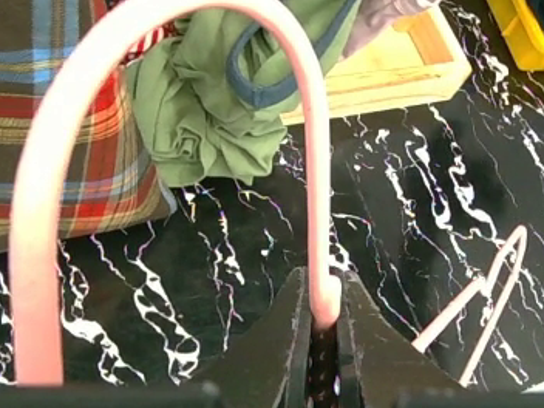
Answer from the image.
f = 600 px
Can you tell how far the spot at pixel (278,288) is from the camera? About 13.0 centimeters.
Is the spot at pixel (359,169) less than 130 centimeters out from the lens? Yes.
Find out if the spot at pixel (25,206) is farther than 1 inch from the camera Yes.
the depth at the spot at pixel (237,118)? About 47.5 centimeters.
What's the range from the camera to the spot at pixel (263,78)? About 40.7 centimeters.
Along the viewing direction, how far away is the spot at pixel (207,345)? About 48.9 centimeters.
